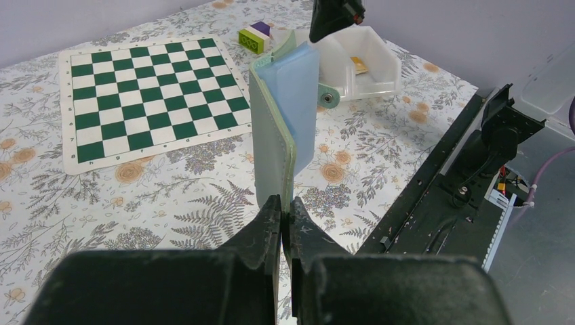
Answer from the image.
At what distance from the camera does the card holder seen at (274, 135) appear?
0.129 m
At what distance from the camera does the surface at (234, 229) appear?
0.413 m
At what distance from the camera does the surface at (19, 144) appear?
0.450 m
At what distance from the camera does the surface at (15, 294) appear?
0.330 m
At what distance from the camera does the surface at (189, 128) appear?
0.514 m
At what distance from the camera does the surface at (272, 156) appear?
0.139 m
